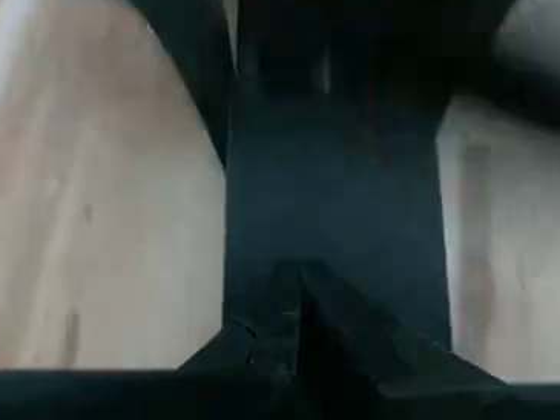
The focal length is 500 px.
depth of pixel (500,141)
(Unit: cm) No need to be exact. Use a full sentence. In camera coordinates, pixel (500,141) has a depth of 17 centimeters.
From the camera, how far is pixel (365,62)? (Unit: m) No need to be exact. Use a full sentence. Pixel (365,62) is at a depth of 0.13 meters.
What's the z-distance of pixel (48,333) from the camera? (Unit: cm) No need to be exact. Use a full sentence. From where the picture was taken, pixel (48,333) is about 15 centimeters away.
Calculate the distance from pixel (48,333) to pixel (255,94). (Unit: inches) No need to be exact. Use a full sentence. The direct distance between pixel (48,333) and pixel (255,94) works out to 4 inches.
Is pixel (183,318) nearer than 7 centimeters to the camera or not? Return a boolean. false
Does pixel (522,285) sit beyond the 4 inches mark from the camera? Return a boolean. true
